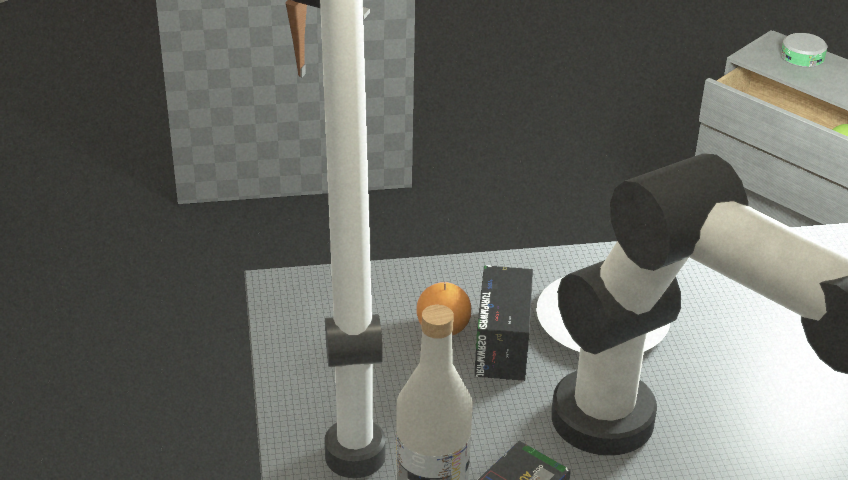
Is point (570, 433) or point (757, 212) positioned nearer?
point (757, 212)

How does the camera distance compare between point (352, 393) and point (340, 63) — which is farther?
point (352, 393)

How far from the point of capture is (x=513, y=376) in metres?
1.658

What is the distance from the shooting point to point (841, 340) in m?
1.282

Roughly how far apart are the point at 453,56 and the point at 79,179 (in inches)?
43.33

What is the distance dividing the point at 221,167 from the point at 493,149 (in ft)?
2.267

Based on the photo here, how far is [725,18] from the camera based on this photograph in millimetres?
3965

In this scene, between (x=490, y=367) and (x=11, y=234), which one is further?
(x=11, y=234)

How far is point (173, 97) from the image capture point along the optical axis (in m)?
2.985

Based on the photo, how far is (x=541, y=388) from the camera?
1651 millimetres

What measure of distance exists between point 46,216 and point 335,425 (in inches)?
69.43

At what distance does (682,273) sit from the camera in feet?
6.033

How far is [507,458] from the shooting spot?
151.6 cm

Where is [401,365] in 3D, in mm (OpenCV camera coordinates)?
(-28, 155, 1679)

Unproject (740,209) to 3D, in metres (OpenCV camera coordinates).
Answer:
(0.307, -0.030, 1.320)

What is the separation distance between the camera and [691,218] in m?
1.304

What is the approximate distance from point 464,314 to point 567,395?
0.589 ft
